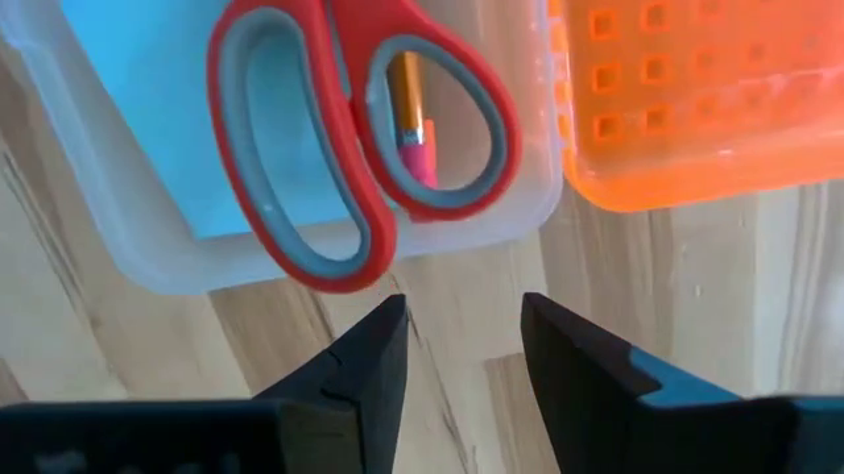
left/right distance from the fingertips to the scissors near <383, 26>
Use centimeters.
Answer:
Left by 2.1 centimeters
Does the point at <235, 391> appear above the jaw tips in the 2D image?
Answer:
No
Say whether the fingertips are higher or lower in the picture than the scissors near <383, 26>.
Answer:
Lower
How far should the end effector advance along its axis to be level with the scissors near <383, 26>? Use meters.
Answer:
Roughly 0.010 meters
